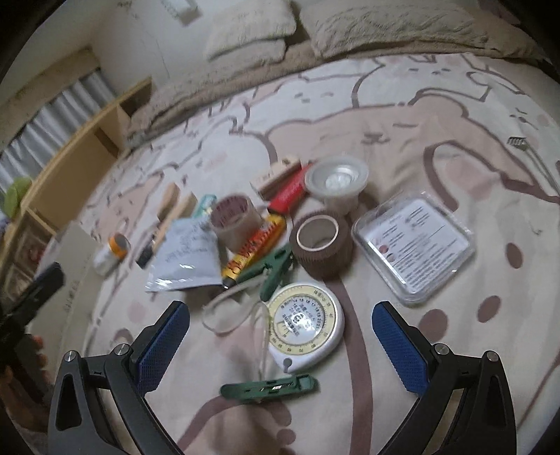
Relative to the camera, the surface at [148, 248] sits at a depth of 0.256 m.
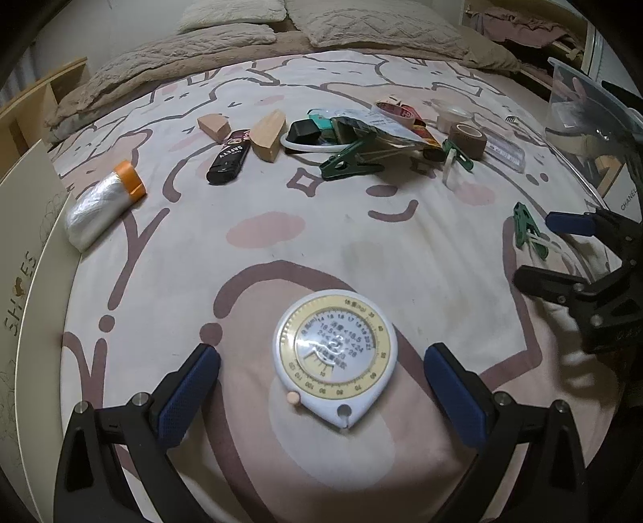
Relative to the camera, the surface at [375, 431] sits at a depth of 0.086 m.
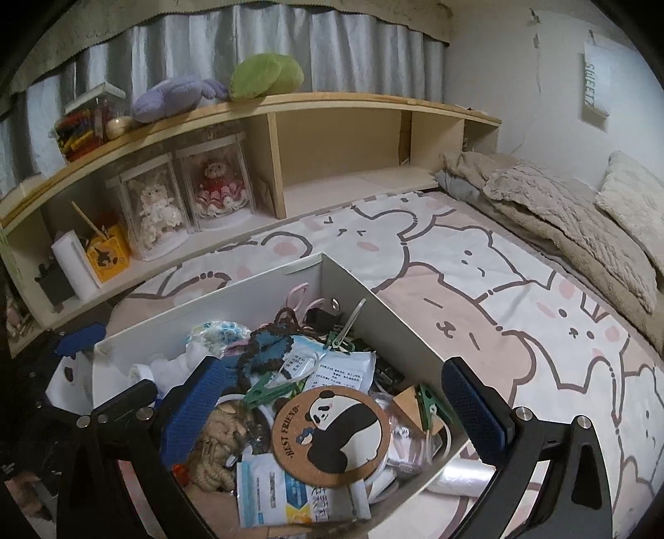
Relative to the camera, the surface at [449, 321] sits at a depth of 0.391 m.
